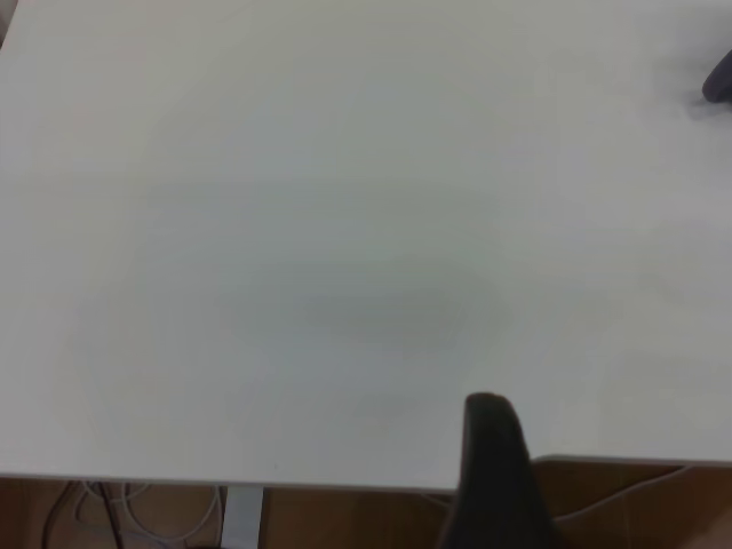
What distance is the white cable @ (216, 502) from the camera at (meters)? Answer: Around 1.828 m
